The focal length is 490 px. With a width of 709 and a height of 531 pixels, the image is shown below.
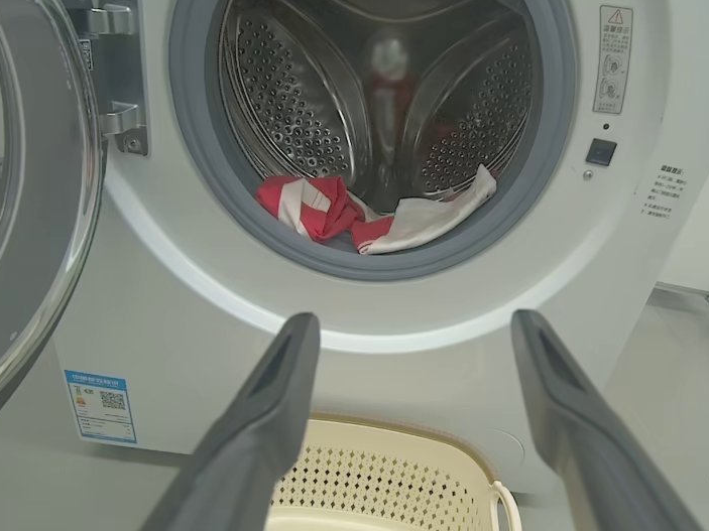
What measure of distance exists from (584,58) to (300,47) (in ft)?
1.38

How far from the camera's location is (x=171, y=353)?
0.51 metres

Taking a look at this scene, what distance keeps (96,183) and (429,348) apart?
1.048ft

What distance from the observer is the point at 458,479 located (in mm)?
506

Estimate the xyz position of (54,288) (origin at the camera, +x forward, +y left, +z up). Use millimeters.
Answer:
(266, 153, -12)

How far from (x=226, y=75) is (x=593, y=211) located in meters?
0.34

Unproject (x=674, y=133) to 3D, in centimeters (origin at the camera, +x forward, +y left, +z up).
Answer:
(36.0, -25.1, 10.4)

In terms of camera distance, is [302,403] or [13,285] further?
[13,285]

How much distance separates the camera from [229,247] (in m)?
0.47

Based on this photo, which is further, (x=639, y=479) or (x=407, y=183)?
(x=407, y=183)

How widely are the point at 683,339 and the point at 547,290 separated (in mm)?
825

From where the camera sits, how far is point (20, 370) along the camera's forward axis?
252mm

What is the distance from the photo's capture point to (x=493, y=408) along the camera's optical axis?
1.684 feet

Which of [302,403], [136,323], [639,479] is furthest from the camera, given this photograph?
[136,323]

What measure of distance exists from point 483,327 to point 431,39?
0.40 meters

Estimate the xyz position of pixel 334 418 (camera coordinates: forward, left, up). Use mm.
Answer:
(519, 20, -162)

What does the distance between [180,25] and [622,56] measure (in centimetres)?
33.7

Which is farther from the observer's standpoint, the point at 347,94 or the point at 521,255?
the point at 347,94

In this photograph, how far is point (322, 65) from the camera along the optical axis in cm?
68.4

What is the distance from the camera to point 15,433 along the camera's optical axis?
618 millimetres

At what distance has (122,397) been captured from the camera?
551 mm

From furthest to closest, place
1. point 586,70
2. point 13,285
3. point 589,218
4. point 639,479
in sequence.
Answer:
point 589,218, point 586,70, point 13,285, point 639,479

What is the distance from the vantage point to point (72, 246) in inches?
10.79
